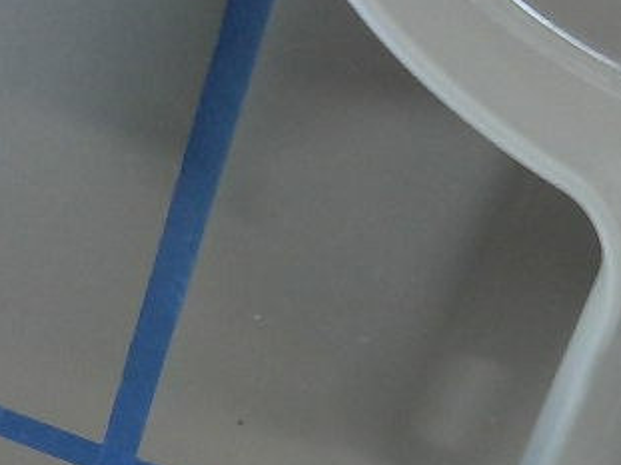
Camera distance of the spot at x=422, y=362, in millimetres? approx. 234 mm
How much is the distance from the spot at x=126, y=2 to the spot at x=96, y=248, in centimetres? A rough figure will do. approx. 6 cm
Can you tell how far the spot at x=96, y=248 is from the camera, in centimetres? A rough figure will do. approx. 24 cm
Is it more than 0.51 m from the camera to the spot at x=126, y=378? no
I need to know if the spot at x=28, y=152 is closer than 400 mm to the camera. yes
